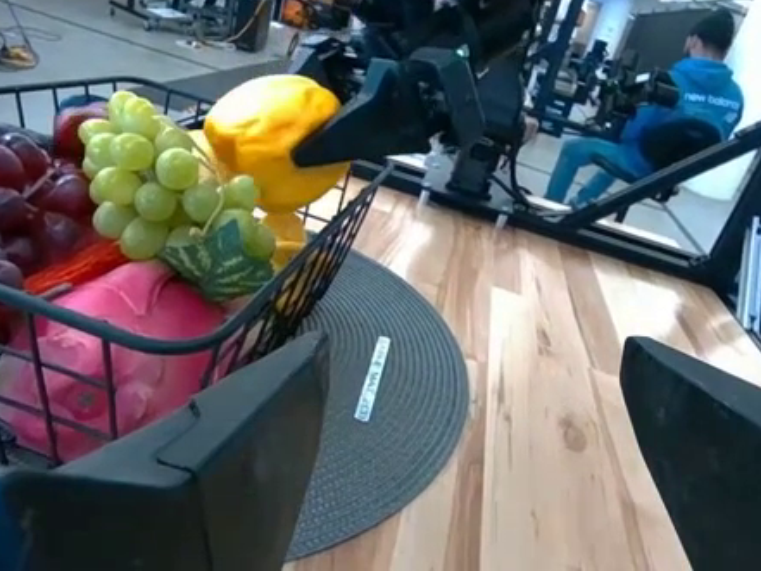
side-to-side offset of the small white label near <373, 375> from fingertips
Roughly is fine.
0.06 m to the left.
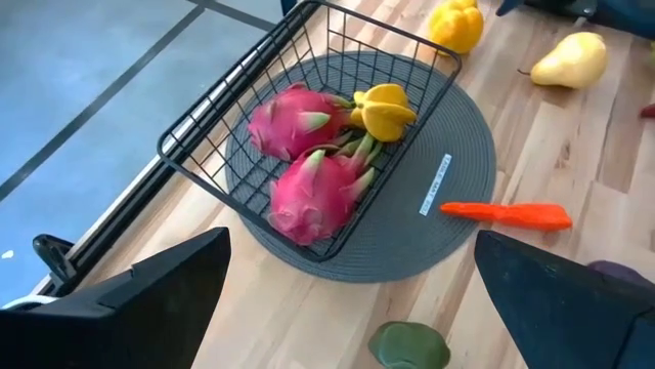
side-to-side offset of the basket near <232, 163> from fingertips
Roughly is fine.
0.15 m to the left.
